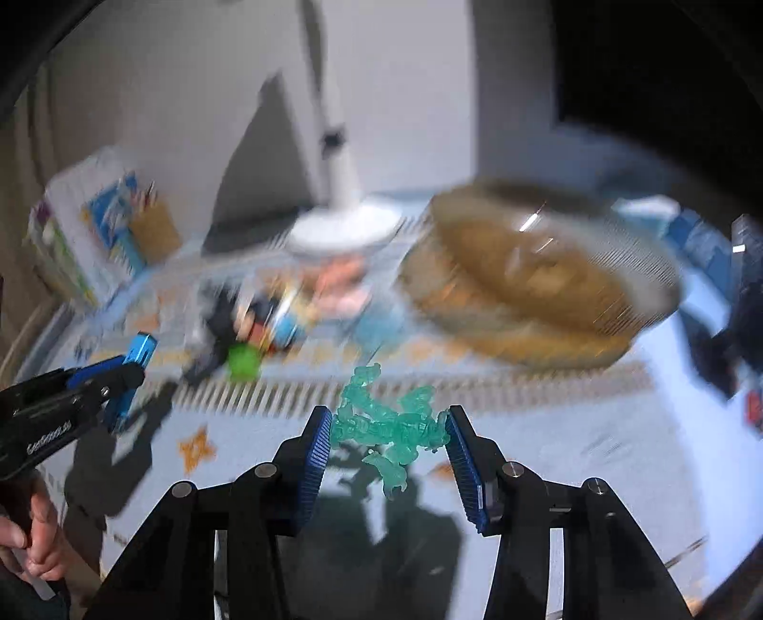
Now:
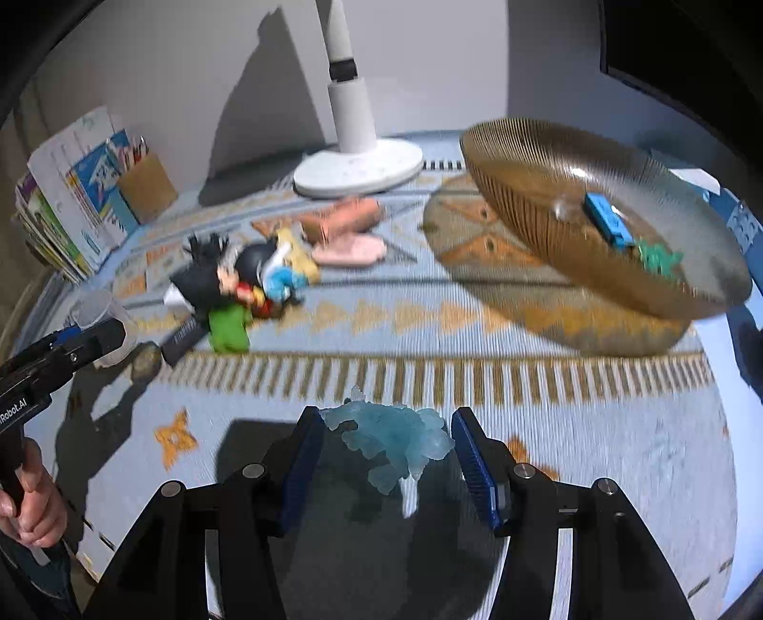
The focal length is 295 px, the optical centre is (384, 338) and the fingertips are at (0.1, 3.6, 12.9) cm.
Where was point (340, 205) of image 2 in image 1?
[334, 259]
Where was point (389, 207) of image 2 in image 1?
[373, 260]
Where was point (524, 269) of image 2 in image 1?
[483, 306]
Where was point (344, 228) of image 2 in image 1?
[338, 278]
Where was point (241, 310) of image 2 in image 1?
[255, 344]
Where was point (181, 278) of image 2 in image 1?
[208, 315]
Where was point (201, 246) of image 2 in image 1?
[217, 289]
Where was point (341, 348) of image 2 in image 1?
[335, 375]
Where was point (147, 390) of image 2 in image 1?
[171, 410]
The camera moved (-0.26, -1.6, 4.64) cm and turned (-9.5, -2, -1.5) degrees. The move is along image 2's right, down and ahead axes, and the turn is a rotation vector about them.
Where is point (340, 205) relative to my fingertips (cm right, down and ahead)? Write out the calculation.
Same point in image 1: (334, 259)
Lens distortion: small
Without the rotation = (334, 259) rotated by (9.5, 2, 1.5) degrees = (345, 203)
Parallax in x = 345 − 340 = 5 px, too small to triangulate
Estimated depth ≈ 22.2 cm
Right of the camera ≈ -3.6 cm
Down from the camera ≈ -10.8 cm
Offset = (right, down, depth) − fingertips = (-3.6, -10.8, 22.2) − (0.1, 3.6, 12.9) = (-3.7, -14.4, 9.3) cm
Between the fingers? no
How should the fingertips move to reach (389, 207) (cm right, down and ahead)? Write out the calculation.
Same point in image 1: (373, 260)
Lens distortion: small
Without the rotation = (373, 260) rotated by (9.5, 2, 1.5) degrees = (386, 205)
Parallax in x = 386 − 389 = -3 px, too small to triangulate
Estimated depth ≈ 25.4 cm
Right of the camera ≈ 0.5 cm
Down from the camera ≈ -12.1 cm
Offset = (right, down, depth) − fingertips = (0.5, -12.1, 25.4) − (0.1, 3.6, 12.9) = (0.4, -15.7, 12.5) cm
Between the fingers? no
